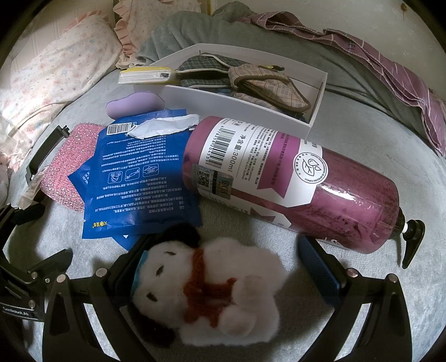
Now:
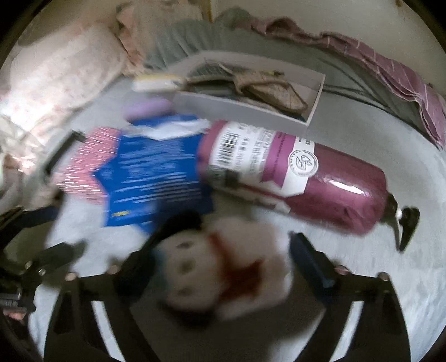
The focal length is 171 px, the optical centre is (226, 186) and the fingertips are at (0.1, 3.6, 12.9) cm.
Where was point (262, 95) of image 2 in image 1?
[260, 91]
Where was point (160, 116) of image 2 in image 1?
[146, 112]
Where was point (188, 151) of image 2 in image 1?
[173, 152]
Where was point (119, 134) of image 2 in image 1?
[102, 131]
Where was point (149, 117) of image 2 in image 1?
[134, 113]
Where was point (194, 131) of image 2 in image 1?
[181, 128]
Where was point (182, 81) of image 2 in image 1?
[172, 74]
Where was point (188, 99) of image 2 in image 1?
[177, 93]
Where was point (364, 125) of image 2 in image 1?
[364, 126]
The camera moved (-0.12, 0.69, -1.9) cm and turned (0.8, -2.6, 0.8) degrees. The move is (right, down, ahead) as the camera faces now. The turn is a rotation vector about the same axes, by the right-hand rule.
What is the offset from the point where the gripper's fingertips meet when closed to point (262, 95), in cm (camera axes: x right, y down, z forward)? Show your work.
In image 1: (260, 91)
Lens distortion: too large to triangulate
Depth by eye ≈ 16.8 cm
Right of the camera ≈ 4.0 cm
Down from the camera ≈ -10.2 cm
From the fingertips = (right, down, depth) - fingertips = (4.0, -10.2, 16.8) - (0.1, 3.6, 12.9) = (3.9, -13.8, 3.9) cm
Between the fingers? no
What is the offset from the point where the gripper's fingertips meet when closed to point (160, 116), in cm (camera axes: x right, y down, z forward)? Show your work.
In image 1: (146, 112)
Lens distortion: too large to triangulate
Depth by eye ≈ 17.7 cm
Right of the camera ≈ -7.7 cm
Down from the camera ≈ -8.2 cm
From the fingertips = (right, down, depth) - fingertips = (-7.7, -8.2, 17.7) - (0.1, 3.6, 12.9) = (-7.8, -11.8, 4.8) cm
Between the fingers? no
